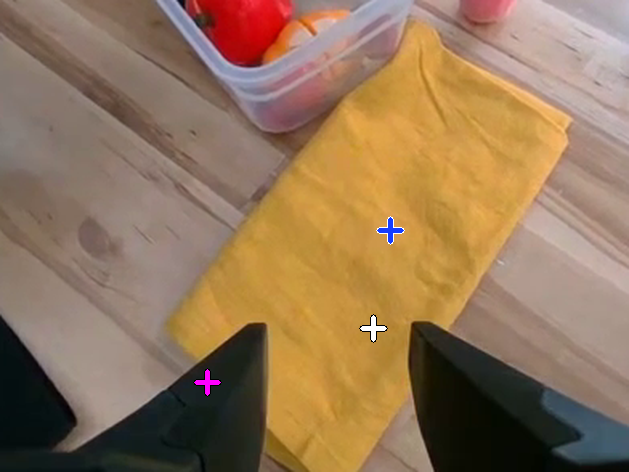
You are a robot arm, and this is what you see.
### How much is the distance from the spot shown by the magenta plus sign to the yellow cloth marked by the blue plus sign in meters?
0.219 meters.

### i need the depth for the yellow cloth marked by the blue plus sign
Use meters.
0.285 meters.

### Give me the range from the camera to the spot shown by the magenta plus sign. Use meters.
0.076 meters.

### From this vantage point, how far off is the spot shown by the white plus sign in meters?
0.264 meters.

